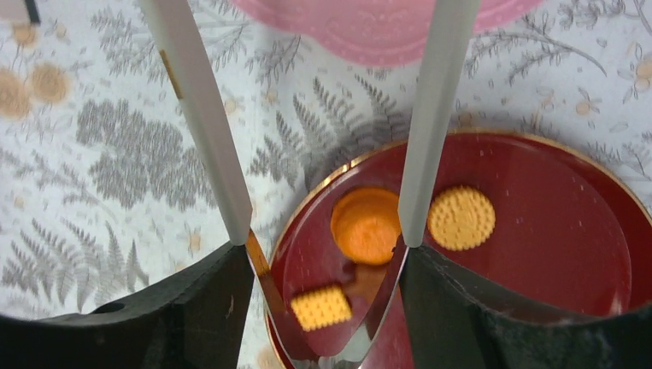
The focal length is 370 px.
**Find the depth of the spot at pixel (31, 14).
A) 515 mm
B) 985 mm
C) 1885 mm
D) 269 mm**
D

**depth from camera for the spot at pixel (425, 272)
A) 102 mm
B) 61 mm**
A

**how far away is the spot at pixel (163, 342) from the camera in this shot
A) 97 mm
B) 66 mm**
B

**Work out how far the spot at pixel (593, 298) is from the spot at pixel (159, 125).
A) 717 mm
B) 1382 mm
C) 372 mm**
C

**What is the depth value of the spot at pixel (593, 298)?
A) 174 mm
B) 291 mm
C) 485 mm
D) 809 mm**
B

**Can you tell me which is farther away, the spot at pixel (320, 38) or the spot at pixel (159, 125)?
A) the spot at pixel (159, 125)
B) the spot at pixel (320, 38)**
A

**What's the depth of the spot at pixel (69, 228) in this frame?
A) 1018 mm
B) 579 mm
C) 329 mm**
C

